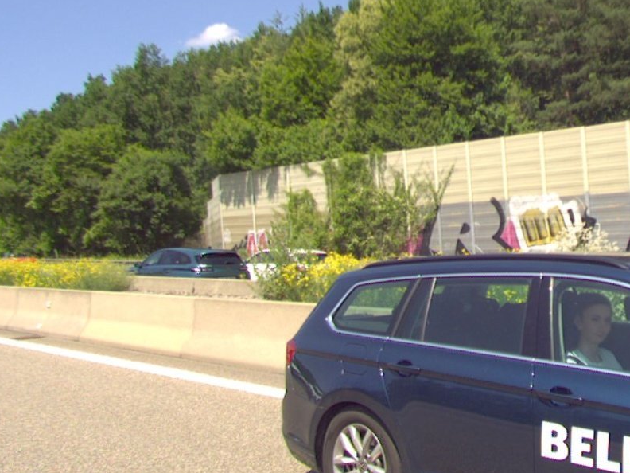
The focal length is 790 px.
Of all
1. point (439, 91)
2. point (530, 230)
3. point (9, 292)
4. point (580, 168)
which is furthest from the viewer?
point (439, 91)

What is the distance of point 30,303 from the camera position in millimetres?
16710

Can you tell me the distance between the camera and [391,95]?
39029 millimetres

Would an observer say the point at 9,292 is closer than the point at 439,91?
Yes

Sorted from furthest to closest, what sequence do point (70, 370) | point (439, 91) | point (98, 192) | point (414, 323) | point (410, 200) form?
point (98, 192), point (439, 91), point (410, 200), point (70, 370), point (414, 323)

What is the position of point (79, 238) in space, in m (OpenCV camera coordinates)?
(-20.86, 0.18, 78.49)

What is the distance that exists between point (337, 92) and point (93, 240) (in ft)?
118

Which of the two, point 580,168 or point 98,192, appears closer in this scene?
point 580,168

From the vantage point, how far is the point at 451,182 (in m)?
34.7

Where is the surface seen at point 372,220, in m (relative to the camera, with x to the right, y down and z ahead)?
(2.88, -0.78, 38.87)

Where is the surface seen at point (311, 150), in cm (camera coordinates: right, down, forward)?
(-4, -447, 4368)

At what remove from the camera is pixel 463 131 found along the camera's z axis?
124 ft

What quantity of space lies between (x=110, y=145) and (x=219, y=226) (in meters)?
29.0

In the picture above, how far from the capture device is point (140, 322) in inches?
511

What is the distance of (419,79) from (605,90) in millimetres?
16359

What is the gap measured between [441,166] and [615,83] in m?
19.1

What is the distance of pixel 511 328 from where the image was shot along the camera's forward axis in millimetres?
4584

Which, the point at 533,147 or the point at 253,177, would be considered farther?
the point at 253,177

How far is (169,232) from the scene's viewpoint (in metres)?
62.3

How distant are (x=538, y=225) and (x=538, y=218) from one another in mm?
284

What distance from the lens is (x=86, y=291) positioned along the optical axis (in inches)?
648

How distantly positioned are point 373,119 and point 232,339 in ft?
101

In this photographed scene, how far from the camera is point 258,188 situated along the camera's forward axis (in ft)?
157
